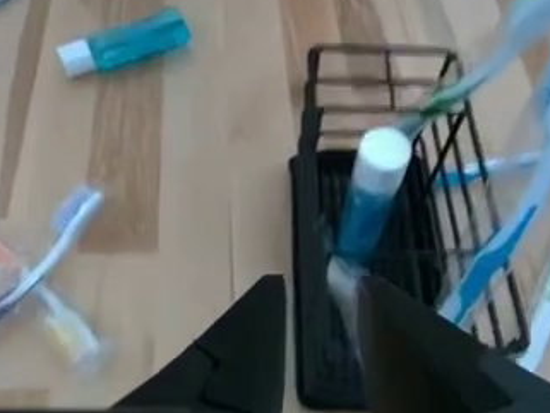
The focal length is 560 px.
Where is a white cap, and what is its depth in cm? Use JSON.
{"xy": [384, 151], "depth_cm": 24.0}
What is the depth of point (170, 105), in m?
0.378
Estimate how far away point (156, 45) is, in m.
0.392
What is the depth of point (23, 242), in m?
0.321
